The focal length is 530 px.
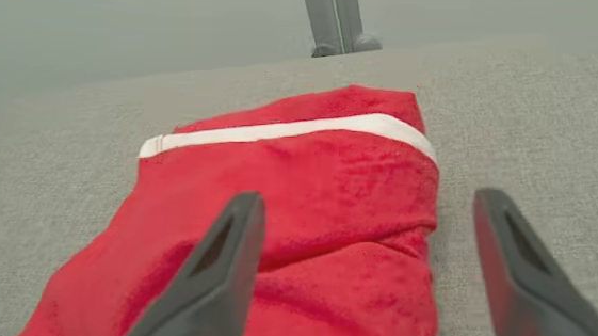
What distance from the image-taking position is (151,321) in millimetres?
78

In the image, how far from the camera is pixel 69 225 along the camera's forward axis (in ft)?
1.007

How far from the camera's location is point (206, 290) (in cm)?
8.3

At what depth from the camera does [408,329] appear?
6.92 inches

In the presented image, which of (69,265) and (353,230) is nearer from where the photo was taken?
(353,230)

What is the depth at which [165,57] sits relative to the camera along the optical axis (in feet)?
2.704

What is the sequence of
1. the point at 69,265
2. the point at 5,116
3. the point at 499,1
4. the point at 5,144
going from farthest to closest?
1. the point at 499,1
2. the point at 5,116
3. the point at 5,144
4. the point at 69,265

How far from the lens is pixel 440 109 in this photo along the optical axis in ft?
1.067

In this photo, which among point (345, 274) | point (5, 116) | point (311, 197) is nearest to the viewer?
point (345, 274)

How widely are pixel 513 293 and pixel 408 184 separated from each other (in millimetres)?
129

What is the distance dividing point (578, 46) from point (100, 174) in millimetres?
341

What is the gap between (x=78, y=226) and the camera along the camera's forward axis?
303 mm

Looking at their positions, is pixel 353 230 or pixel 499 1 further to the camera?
pixel 499 1

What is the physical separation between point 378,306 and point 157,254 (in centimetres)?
8.4

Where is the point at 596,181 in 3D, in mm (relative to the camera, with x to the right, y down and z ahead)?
(147, 7, 246)

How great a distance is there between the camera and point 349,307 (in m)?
0.178

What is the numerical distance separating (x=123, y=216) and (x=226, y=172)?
5.7 centimetres

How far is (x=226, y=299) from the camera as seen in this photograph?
84 mm

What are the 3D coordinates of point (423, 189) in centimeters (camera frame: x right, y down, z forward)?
(5.1, 0.9, 21.2)

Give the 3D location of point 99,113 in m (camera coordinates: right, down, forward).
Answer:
(-0.155, -0.043, 0.424)

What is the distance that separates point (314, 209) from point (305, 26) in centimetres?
59.9

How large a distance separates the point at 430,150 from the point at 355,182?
0.127 ft

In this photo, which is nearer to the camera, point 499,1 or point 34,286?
point 34,286
